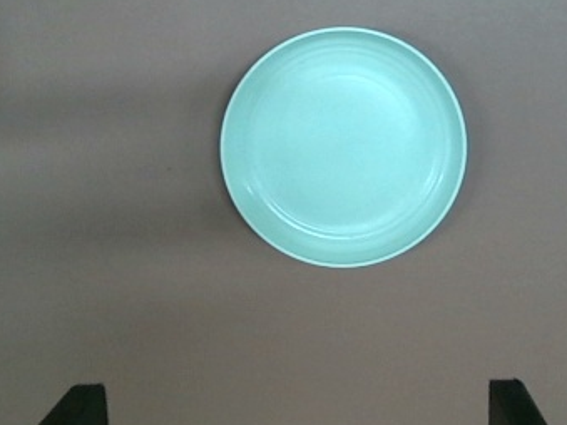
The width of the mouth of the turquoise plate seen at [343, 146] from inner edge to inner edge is 18cm.
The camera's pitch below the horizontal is 72 deg.
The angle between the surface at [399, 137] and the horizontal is 2 deg.
